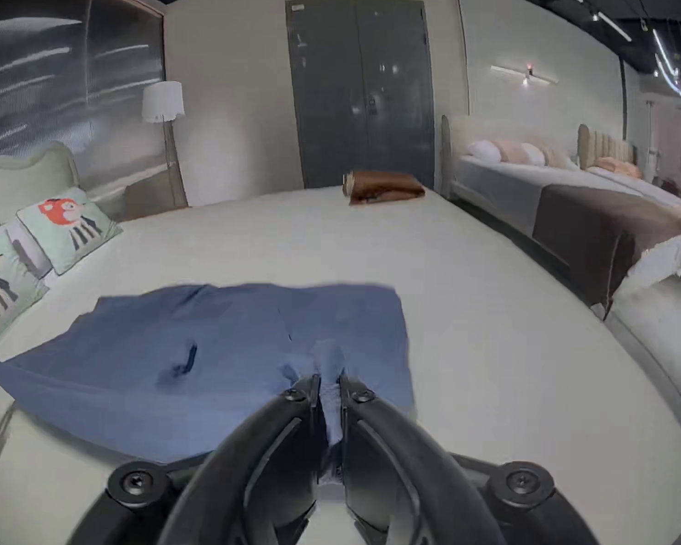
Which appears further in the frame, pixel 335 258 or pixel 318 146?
pixel 318 146

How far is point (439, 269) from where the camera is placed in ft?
1.516

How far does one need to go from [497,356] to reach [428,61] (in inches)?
116.74

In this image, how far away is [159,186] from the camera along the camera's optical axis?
203.9 cm

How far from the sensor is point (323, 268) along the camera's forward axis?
0.493m

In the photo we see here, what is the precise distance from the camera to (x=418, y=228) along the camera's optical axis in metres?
0.638

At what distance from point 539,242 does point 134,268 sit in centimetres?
195.7

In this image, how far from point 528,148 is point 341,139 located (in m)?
1.981

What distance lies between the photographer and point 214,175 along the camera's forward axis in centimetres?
245.2

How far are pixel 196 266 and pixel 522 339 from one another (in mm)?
644

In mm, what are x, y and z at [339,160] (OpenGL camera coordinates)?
(-11, 1160, -2542)

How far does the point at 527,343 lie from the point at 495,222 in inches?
77.17

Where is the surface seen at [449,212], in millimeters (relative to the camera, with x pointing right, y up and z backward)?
(328, 179, -730)

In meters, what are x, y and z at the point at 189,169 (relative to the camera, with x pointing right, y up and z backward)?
(-1.638, 1.108, -2.386)

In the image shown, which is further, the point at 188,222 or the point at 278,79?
the point at 278,79

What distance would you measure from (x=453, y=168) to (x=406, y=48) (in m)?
1.374

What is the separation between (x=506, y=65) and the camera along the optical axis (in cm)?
196.8

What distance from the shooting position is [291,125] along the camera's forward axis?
7.554 ft

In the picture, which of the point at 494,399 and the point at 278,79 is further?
the point at 278,79

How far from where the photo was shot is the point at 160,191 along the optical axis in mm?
2056

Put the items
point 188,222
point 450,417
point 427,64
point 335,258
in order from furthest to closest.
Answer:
point 427,64
point 188,222
point 335,258
point 450,417

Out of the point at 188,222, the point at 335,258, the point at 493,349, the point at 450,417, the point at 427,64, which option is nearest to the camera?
the point at 450,417

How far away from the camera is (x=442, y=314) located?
35.4cm
